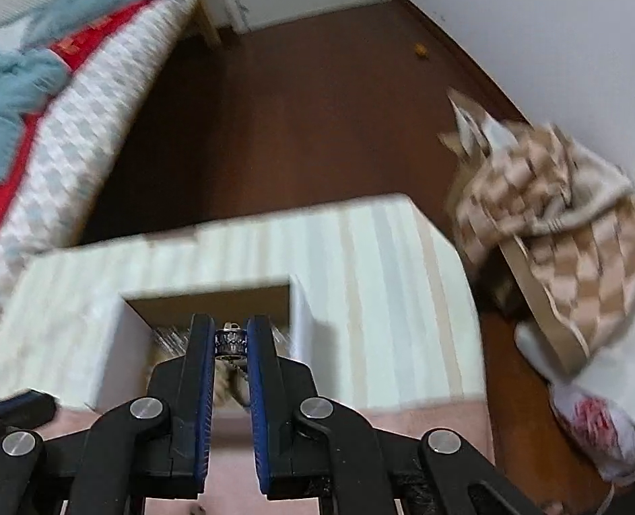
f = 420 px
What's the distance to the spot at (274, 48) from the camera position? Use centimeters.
Roughly 182.2 centimeters from the viewpoint.

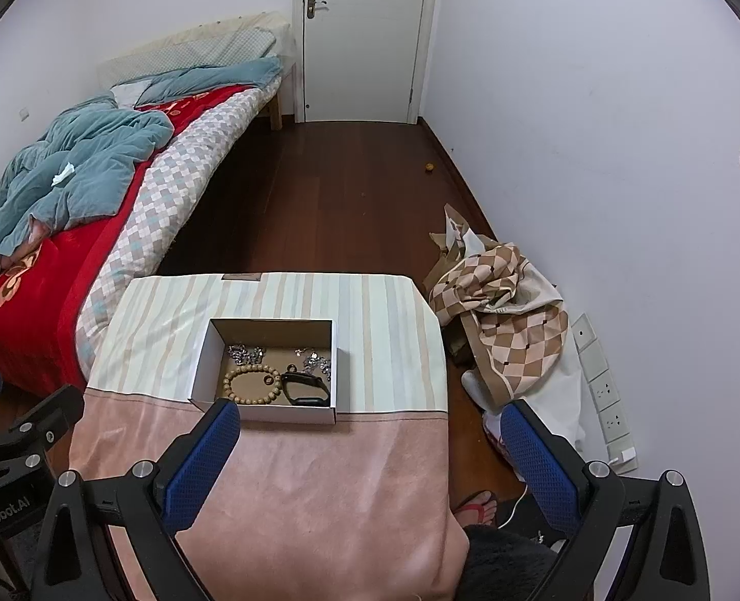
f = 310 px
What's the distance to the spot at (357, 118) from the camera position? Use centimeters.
Roughly 206.0 centimeters from the viewpoint.

